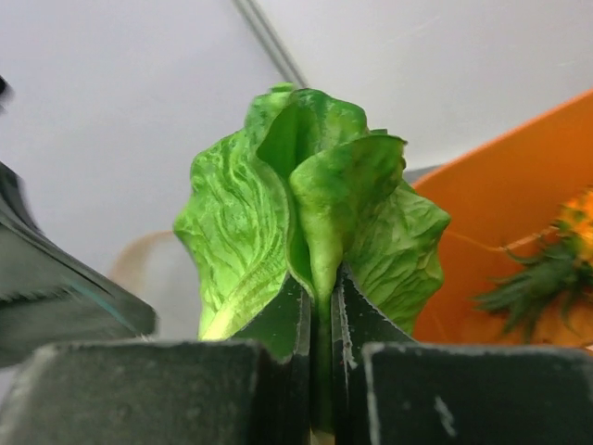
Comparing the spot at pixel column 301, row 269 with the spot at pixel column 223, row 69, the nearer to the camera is the spot at pixel column 301, row 269.
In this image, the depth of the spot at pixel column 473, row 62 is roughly 0.595 m.
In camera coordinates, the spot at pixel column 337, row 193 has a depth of 0.107 m.
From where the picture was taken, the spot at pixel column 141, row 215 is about 0.659 m away.
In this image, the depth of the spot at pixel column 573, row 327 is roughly 0.307 m.
